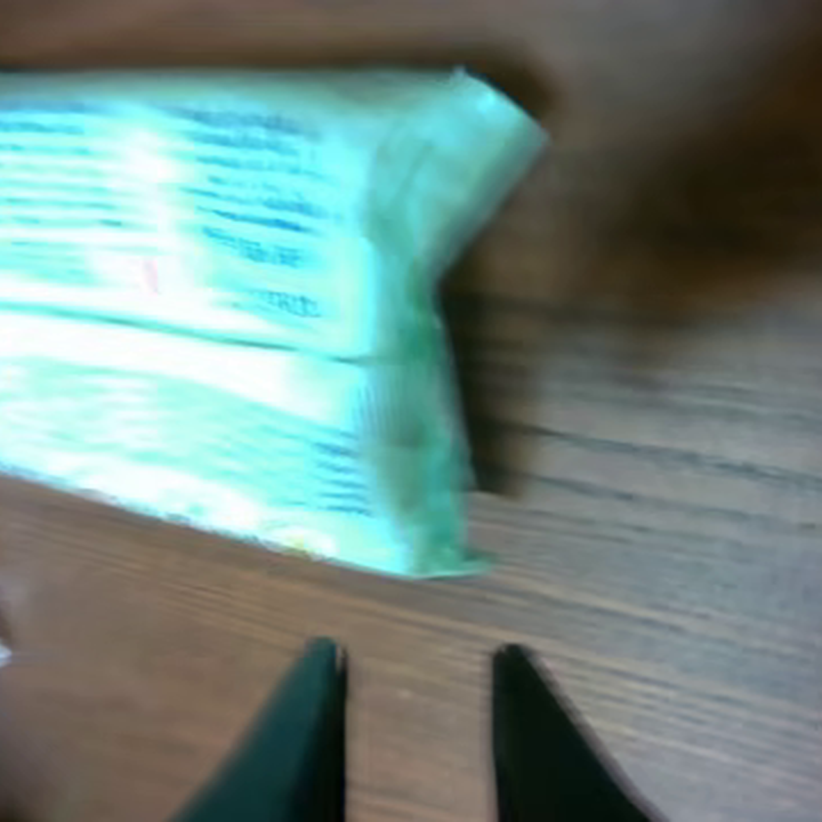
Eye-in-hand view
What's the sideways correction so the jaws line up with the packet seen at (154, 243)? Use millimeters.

39 to the left

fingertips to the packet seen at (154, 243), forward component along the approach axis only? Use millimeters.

29

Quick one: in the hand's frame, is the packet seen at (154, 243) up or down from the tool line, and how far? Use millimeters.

50 up

